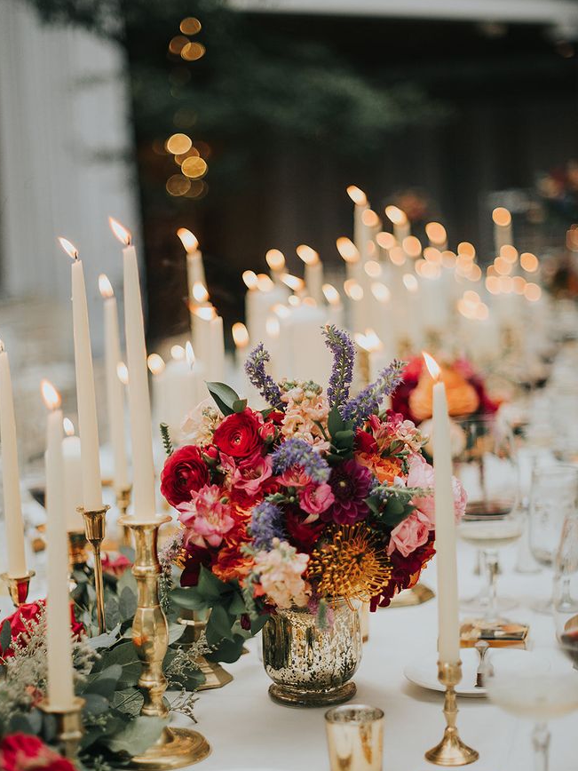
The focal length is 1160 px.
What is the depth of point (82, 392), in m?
1.18
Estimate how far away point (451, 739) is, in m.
1.14
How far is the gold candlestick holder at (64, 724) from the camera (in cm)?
95.7
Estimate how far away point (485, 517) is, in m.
1.67
